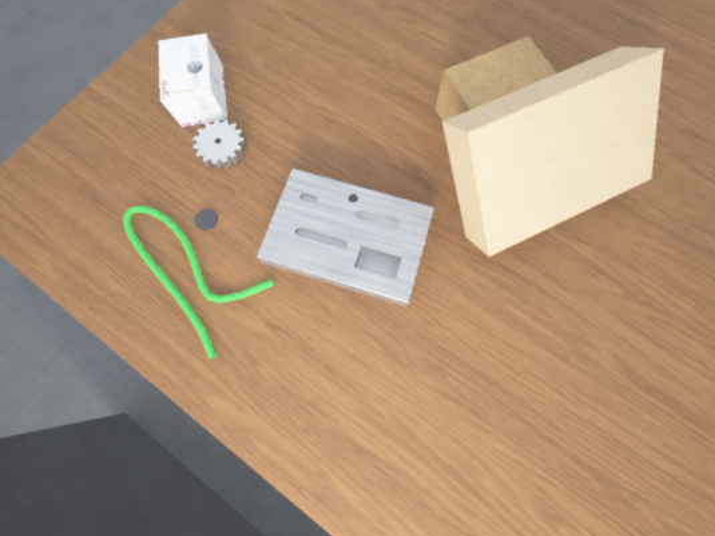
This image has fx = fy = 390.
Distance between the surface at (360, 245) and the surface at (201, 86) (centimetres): 21
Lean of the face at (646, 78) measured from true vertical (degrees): 42
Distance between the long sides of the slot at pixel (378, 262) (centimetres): 2
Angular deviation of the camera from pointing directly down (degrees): 13
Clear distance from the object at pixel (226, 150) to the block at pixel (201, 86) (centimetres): 1
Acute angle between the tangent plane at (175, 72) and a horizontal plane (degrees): 0
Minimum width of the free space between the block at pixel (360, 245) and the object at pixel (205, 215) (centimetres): 6
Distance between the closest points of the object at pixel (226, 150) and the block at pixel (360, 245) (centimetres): 6
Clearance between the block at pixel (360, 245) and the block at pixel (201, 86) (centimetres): 10
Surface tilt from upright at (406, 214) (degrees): 89
